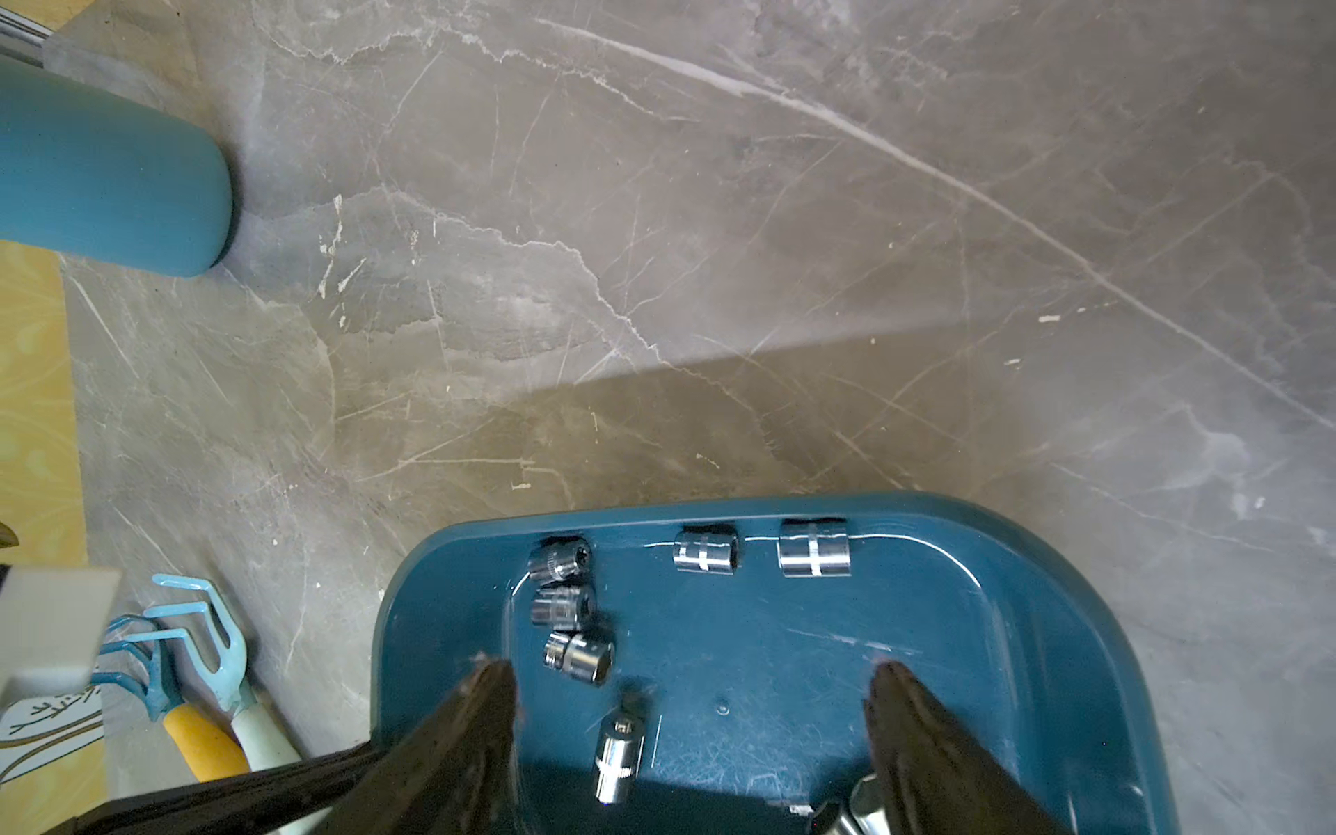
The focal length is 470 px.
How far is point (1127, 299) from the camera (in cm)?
15.8
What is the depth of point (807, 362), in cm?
19.6
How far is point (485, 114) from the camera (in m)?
0.25
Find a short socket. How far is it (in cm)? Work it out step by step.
Pixel: (582, 656)
Endpoints: (544, 647), (610, 666)
Size in the image = sqrt((610 - 544)^2 + (666 - 647)^2) = 69 px
Actual size ≈ 3.3 cm
Distance from the camera = focal length * actual size / size in the image = 470 * 3.3 / 69 = 22.5 cm
